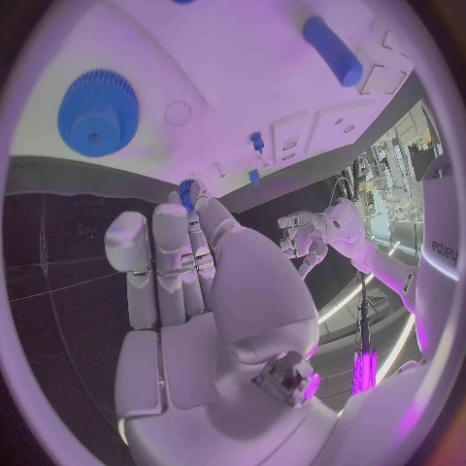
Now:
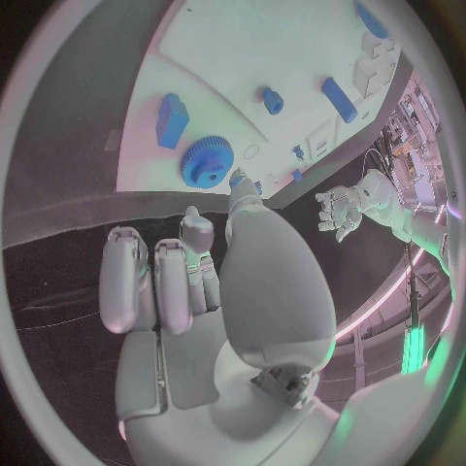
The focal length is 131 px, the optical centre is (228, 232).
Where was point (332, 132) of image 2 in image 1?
[306, 132]
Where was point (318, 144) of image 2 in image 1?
[286, 142]
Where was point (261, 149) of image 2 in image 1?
[197, 116]
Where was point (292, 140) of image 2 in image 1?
[250, 120]
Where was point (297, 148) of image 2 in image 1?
[257, 135]
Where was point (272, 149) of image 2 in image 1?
[215, 122]
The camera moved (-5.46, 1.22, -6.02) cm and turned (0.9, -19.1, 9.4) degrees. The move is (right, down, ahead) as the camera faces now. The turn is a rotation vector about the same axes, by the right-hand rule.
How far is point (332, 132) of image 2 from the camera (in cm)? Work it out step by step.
Same point in image 1: (306, 132)
Lens distortion: too large to triangulate
Depth ≈ 17.2 cm
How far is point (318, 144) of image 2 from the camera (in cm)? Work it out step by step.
Same point in image 1: (286, 142)
Lens distortion: too large to triangulate
Depth ≈ 19.4 cm
